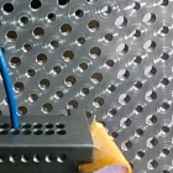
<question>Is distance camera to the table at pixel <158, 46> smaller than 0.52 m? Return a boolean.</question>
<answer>True</answer>
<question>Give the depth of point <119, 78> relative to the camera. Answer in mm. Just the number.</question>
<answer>292</answer>
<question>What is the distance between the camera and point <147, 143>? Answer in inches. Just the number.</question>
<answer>12.4</answer>
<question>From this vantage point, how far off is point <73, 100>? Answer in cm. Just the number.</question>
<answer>29.5</answer>
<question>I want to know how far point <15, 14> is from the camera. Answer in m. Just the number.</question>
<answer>0.261</answer>
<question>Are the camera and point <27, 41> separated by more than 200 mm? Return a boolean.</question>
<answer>True</answer>
